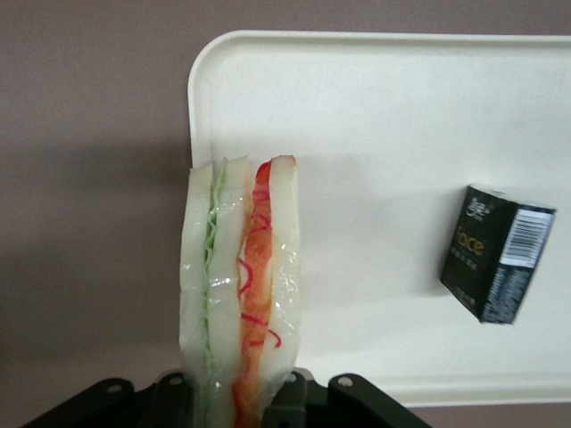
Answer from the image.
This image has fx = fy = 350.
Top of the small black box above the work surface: 5.7cm
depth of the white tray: 22.4cm
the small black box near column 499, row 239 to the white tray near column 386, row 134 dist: 9.2cm
